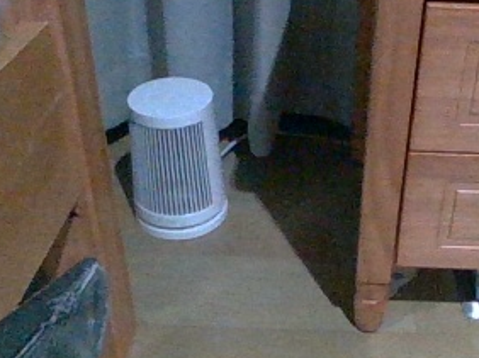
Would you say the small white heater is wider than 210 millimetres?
no

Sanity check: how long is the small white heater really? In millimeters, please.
Looks like 221 millimetres.

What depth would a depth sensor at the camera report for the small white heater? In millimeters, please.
The depth is 917 millimetres.

